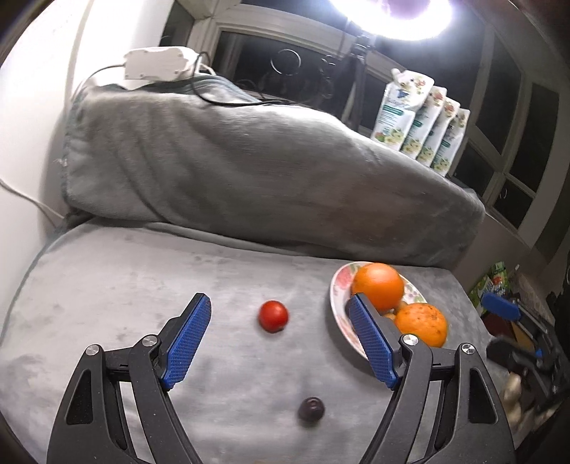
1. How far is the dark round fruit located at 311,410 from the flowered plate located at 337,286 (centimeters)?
about 16.0 cm
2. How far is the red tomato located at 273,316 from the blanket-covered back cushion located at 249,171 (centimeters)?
about 16.8 cm
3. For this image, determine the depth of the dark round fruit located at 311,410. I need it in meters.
about 0.146 m
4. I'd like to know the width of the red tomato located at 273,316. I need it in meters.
about 0.034 m
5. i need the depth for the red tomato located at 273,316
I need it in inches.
about 8.5 in
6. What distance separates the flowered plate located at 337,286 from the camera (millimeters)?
about 271 mm
